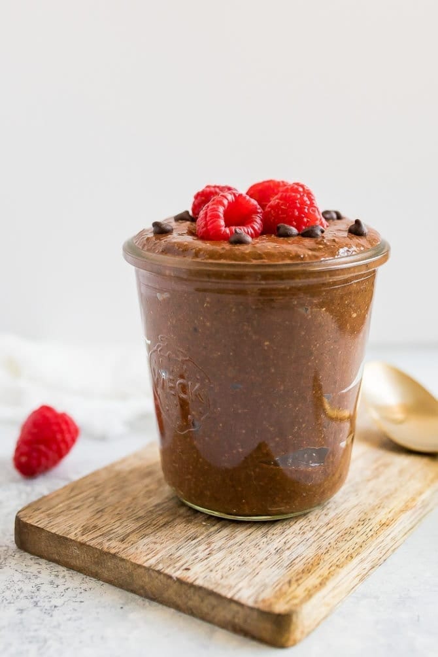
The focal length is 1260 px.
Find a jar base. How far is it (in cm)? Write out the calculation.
Location: (248, 518)
Edges: (178, 497), (318, 507)
Size in pixels = sqrt((318 - 178)**2 + (507 - 497)**2) = 140 px
Real size ~ 4.7 cm
Distance from the camera = focal length * real size / size in pixels = 1260 * 4.7 / 140 = 42.3 cm
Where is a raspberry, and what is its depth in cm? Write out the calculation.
Location: (44, 440)
Edges: (21, 473), (64, 413)
Size in pixels = sqrt((64 - 21)**2 + (473 - 413)**2) = 74 px
Real size ~ 2.8 cm
Distance from the camera = focal length * real size / size in pixels = 1260 * 2.8 / 74 = 47.7 cm
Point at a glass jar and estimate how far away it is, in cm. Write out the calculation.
Location: (255, 376)
Edges: (253, 520), (255, 263)
Size in pixels = sqrt((255 - 253)**2 + (520 - 263)**2) = 257 px
Real size ~ 8.3 cm
Distance from the camera = focal length * real size / size in pixels = 1260 * 8.3 / 257 = 40.7 cm
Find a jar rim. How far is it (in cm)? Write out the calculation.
Location: (255, 267)
Edges: (125, 259), (385, 261)
Size in pixels = sqrt((385 - 125)**2 + (261 - 259)**2) = 260 px
Real size ~ 8.1 cm
Distance from the camera = focal length * real size / size in pixels = 1260 * 8.1 / 260 = 39.3 cm
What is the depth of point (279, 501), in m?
0.420
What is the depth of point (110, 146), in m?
0.621
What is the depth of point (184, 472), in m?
0.429
